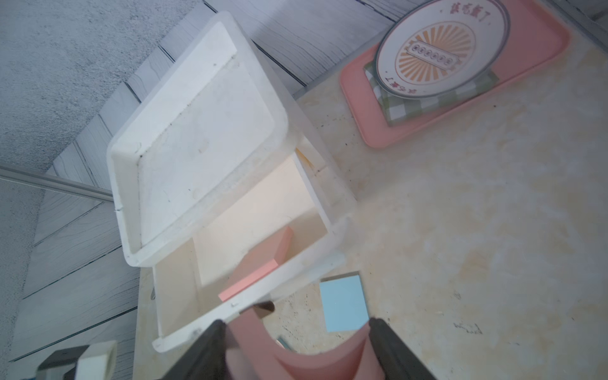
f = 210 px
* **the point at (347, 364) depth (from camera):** 8.1 cm
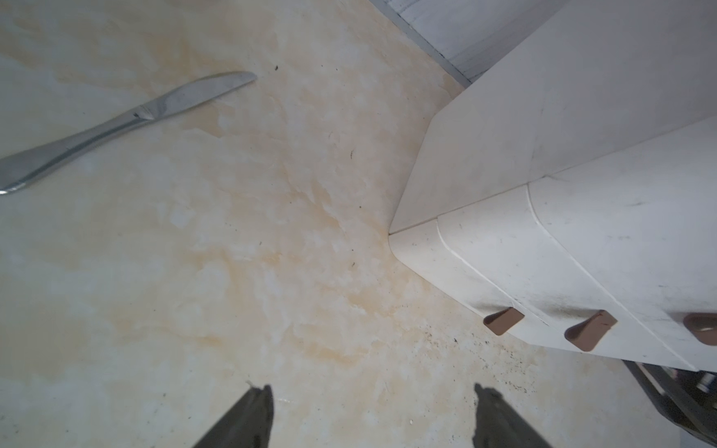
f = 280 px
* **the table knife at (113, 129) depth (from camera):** 20.2 cm
